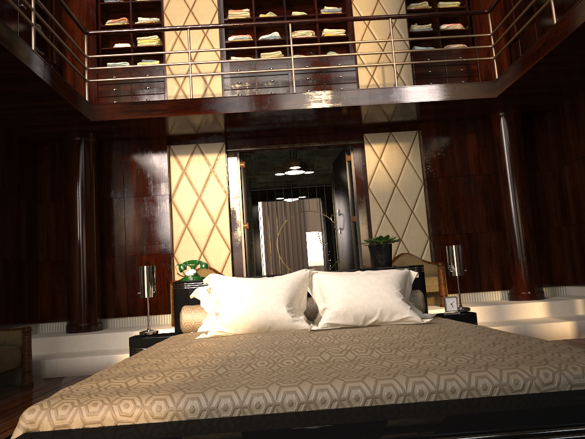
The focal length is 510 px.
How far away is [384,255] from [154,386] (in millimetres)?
2100

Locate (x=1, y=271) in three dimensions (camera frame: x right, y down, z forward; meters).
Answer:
(-2.56, 0.45, 4.45)

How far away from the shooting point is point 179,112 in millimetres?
4701

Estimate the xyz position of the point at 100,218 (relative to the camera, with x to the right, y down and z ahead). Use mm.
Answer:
(-1977, -9, 5211)

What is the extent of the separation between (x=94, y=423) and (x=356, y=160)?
474 cm

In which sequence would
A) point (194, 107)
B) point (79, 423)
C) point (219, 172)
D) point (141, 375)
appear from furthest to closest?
point (219, 172) → point (194, 107) → point (141, 375) → point (79, 423)

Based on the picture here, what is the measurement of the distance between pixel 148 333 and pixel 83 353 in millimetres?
1746

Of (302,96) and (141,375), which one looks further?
(302,96)

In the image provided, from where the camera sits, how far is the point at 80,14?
5.63m

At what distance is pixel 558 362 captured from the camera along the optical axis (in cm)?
122

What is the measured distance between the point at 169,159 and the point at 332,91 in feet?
6.20

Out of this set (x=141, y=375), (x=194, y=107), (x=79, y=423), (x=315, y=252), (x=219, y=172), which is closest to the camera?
(x=79, y=423)

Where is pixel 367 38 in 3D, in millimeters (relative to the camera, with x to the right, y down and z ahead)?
(833, -2011, 5616)

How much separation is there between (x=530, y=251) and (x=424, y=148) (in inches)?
58.1

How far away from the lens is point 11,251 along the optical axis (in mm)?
4653

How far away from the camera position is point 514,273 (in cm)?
493

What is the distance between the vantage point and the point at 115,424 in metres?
1.12

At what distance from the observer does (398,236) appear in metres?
5.36

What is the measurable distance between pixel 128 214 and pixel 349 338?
12.7 ft

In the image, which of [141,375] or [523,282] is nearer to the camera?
[141,375]

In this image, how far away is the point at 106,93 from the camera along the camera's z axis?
5532 millimetres

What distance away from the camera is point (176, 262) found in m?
5.27
